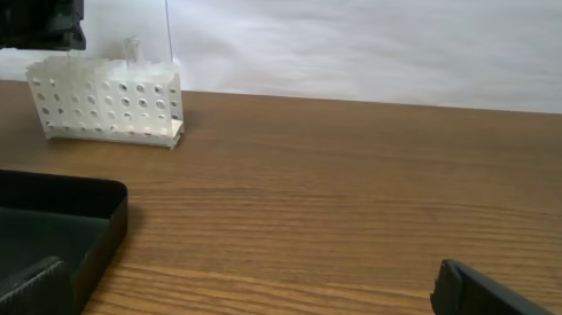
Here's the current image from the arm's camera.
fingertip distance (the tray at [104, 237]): 23 cm
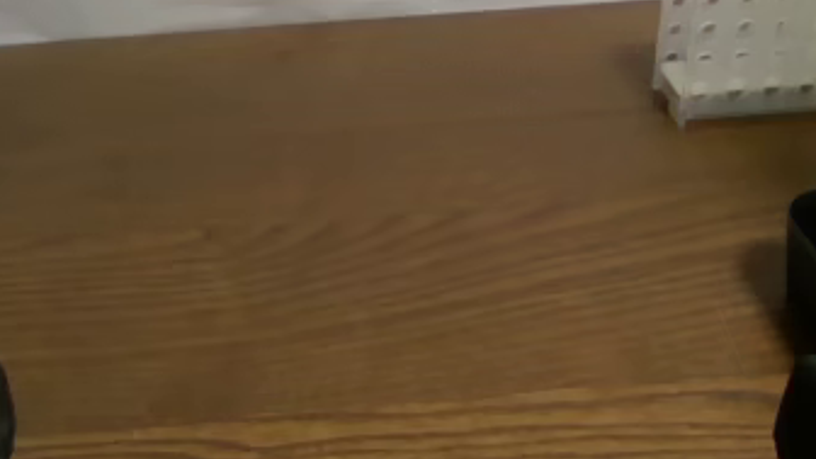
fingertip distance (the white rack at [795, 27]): 43 cm
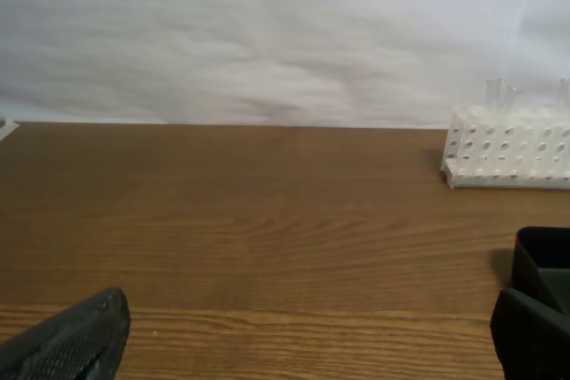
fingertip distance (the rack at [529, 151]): 44 cm
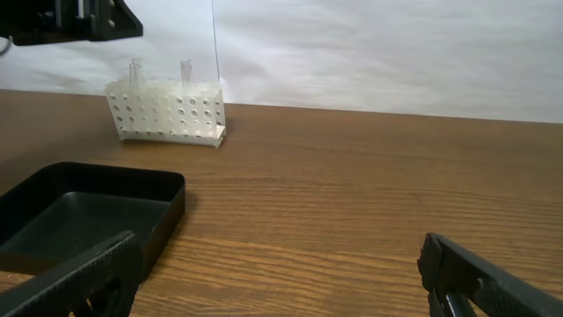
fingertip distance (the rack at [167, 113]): 41 cm
